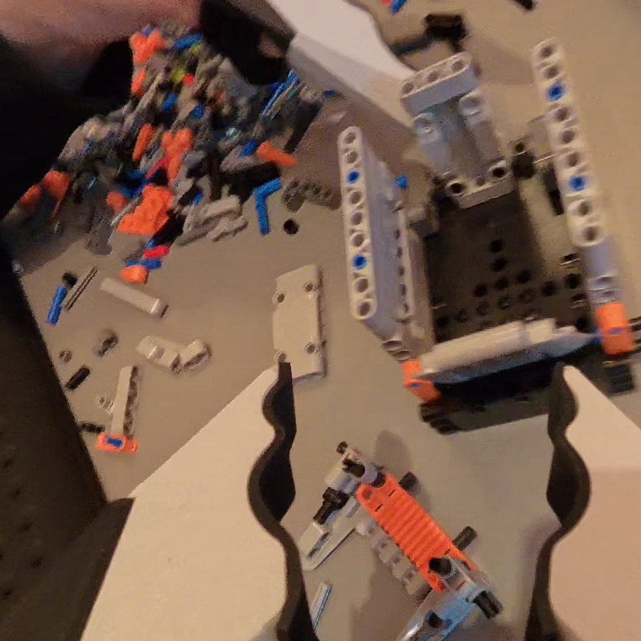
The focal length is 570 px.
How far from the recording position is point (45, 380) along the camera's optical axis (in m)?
0.360

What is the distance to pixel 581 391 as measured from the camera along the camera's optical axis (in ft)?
0.358

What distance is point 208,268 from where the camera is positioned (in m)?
0.333

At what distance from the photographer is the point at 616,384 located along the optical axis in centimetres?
17.7

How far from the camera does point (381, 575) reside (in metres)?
0.201

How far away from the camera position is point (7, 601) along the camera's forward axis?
0.906ft

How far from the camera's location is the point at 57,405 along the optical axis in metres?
0.345

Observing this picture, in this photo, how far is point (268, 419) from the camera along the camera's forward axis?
109 mm

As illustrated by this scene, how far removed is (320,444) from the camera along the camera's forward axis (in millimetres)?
243

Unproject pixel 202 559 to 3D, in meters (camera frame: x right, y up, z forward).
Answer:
(-0.016, -0.034, 0.078)

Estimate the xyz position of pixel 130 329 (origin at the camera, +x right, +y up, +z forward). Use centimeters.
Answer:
(-10.2, -1.1, 34.8)
